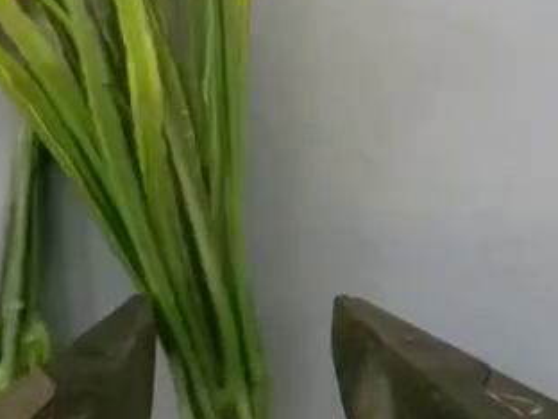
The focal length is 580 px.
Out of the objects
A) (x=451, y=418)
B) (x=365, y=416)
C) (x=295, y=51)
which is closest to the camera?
(x=451, y=418)

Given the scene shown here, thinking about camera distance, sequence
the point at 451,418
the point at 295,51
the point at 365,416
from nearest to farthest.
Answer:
the point at 451,418 < the point at 365,416 < the point at 295,51

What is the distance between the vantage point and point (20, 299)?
116 mm

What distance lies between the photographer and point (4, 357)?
0.116 m

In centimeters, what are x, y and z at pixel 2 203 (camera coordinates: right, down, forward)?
(-6.0, -0.1, 11.8)

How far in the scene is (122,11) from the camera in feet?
0.339

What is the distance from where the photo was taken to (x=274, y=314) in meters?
0.122

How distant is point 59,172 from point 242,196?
0.039 m

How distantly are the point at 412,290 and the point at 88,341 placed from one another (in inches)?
2.70

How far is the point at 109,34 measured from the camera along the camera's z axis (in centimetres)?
10.8

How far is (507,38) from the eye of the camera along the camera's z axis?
0.121 meters

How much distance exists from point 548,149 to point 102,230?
89mm

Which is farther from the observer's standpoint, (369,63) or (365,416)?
(369,63)

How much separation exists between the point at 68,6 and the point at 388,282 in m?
0.084

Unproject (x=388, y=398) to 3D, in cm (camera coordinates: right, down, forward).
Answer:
(1.5, 2.7, 8.5)

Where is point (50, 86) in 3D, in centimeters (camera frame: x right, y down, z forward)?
(-4.3, -2.3, 10.5)

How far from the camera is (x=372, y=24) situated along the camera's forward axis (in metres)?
0.120

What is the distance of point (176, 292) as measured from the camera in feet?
0.350

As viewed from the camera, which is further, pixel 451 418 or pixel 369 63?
pixel 369 63

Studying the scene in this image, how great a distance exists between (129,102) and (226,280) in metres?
0.038

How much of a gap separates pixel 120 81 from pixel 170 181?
0.072 ft

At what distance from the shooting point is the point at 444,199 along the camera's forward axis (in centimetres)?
12.2
